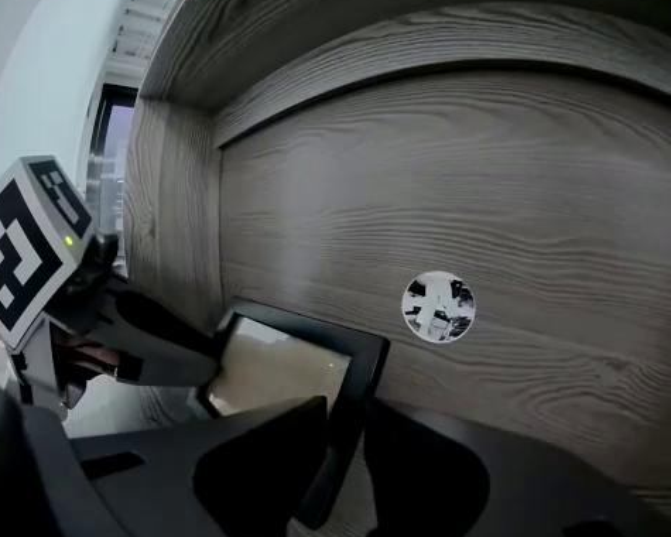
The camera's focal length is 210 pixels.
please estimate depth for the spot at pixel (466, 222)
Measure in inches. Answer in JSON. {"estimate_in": 5}
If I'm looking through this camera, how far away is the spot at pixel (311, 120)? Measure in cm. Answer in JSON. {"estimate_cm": 19}
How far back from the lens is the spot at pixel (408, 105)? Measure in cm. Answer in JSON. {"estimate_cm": 13}
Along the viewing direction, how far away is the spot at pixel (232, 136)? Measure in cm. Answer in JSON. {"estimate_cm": 25}
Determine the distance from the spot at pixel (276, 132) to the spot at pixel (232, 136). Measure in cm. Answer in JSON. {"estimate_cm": 8}
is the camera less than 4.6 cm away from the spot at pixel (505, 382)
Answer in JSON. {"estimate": false}
